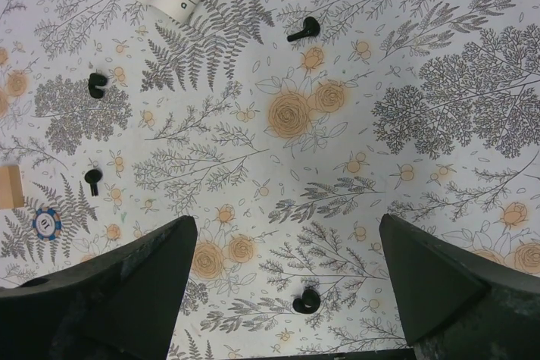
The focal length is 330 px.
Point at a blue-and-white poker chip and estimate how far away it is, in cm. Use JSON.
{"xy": [46, 221], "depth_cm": 38.4}
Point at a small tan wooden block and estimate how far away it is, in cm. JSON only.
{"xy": [6, 174], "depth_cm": 38.0}
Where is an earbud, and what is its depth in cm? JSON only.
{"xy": [311, 26], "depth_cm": 29.2}
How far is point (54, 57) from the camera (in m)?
0.368
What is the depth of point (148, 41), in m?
0.340
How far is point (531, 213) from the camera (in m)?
0.270
